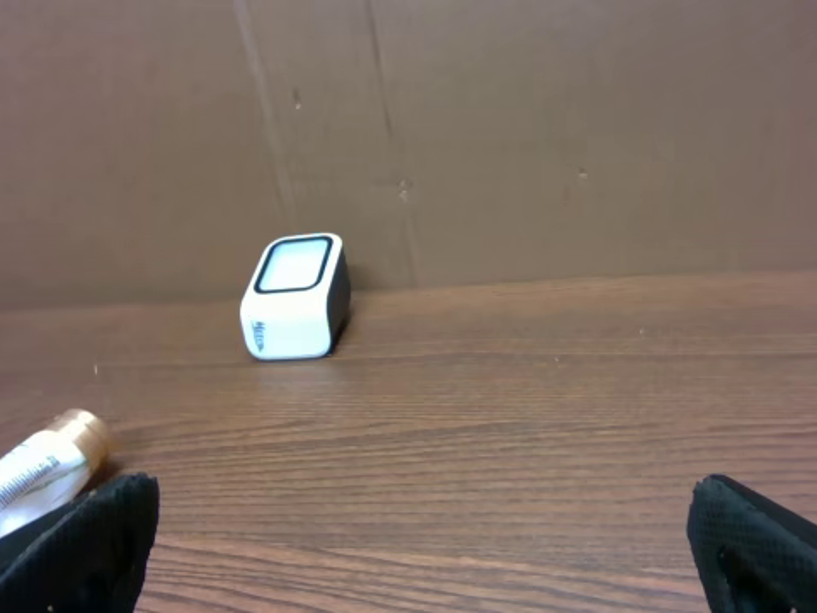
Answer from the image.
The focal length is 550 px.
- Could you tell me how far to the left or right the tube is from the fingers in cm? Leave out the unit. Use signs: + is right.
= -25.6
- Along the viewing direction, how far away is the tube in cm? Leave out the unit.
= 36.4
